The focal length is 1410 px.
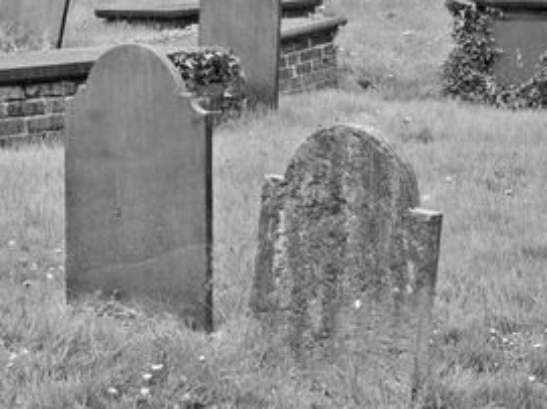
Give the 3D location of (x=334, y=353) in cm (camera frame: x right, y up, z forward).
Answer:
(23, -58, 549)

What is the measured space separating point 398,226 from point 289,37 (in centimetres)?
733

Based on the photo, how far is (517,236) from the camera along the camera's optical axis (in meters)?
7.52

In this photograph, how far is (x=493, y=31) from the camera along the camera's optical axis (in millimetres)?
12349

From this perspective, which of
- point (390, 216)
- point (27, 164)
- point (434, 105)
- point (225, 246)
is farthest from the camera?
point (434, 105)

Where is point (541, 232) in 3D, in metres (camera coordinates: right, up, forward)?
(1.42, -0.15, 7.60)

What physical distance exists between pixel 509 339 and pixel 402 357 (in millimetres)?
774

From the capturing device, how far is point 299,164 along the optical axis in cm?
543

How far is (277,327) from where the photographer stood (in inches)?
221

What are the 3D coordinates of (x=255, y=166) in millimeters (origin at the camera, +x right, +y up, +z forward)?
(-118, 249, 9136)

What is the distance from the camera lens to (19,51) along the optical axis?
11.8 metres

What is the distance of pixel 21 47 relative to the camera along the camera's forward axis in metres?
12.3

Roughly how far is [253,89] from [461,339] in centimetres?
606

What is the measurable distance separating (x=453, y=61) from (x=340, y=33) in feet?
8.99

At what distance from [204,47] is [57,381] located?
6.27m

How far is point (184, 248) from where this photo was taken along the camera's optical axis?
6057mm

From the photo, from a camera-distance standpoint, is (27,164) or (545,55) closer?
(27,164)

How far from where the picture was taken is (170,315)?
6.09 meters

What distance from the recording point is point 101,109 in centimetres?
613

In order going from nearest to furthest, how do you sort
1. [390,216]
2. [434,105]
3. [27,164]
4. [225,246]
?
1. [390,216]
2. [225,246]
3. [27,164]
4. [434,105]

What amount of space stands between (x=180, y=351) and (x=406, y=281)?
0.97 m

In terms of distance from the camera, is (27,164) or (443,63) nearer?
(27,164)

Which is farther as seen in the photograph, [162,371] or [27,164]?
[27,164]
